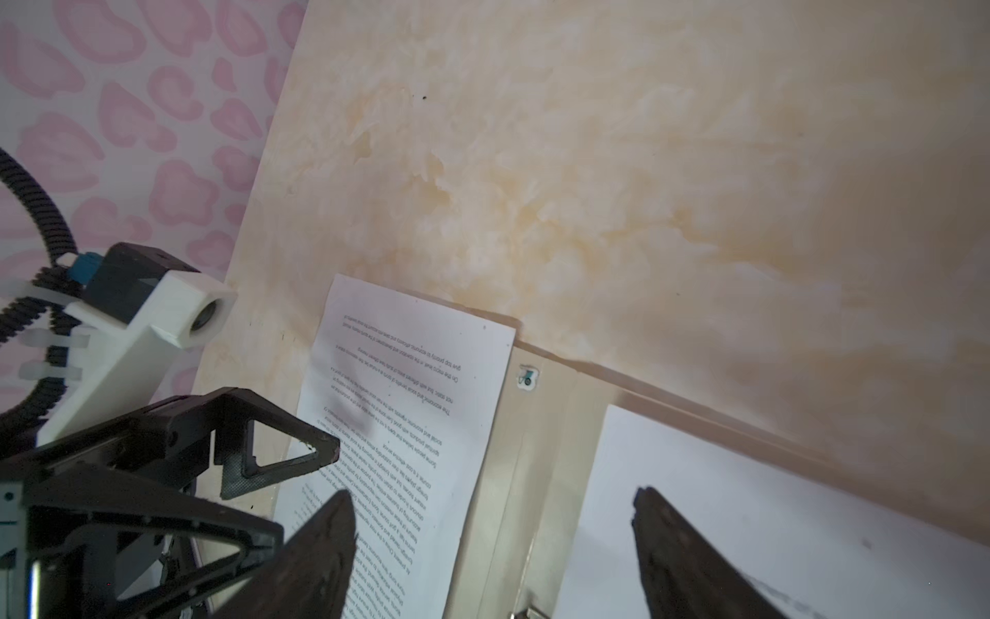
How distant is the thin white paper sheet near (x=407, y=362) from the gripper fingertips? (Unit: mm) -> 159 mm
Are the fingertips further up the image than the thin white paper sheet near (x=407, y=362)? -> no
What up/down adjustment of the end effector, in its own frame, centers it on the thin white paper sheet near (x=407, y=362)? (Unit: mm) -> 51 mm down
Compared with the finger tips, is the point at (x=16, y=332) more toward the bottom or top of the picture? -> top
